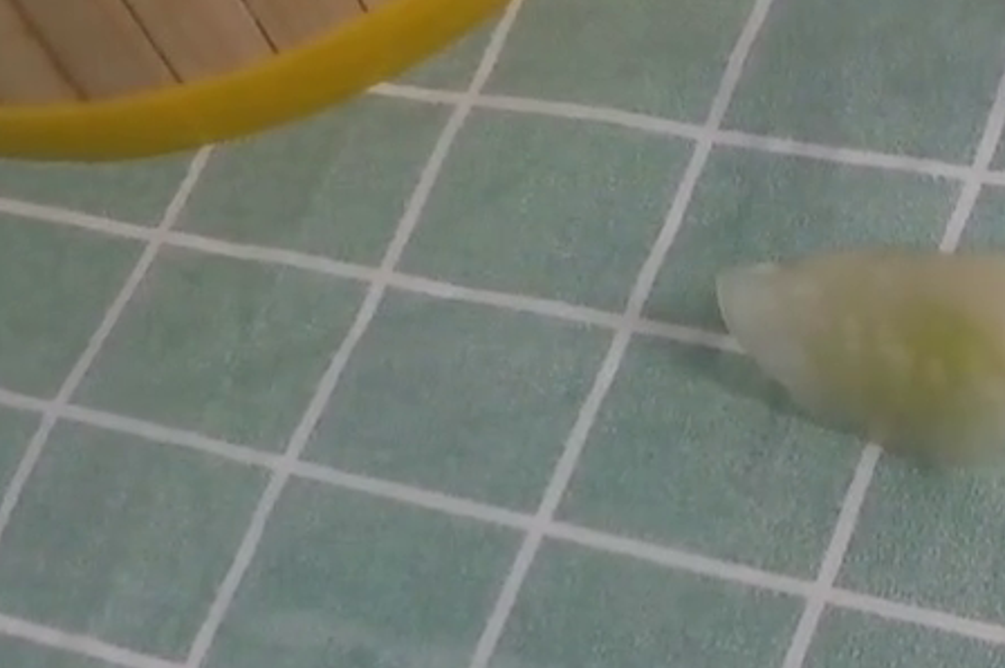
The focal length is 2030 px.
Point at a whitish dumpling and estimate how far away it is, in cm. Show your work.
Pixel: (909, 339)
Endpoints: (890, 448), (895, 253)
Size in the image = √((895 - 890)² + (448 - 253)²) = 195 px
True size ≈ 3.0 cm
Distance from the camera = focal length · true size / size in the image = 2030 · 3.0 / 195 = 31.2 cm
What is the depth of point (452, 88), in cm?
37.8
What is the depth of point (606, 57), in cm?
37.1
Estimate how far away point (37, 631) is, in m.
0.35
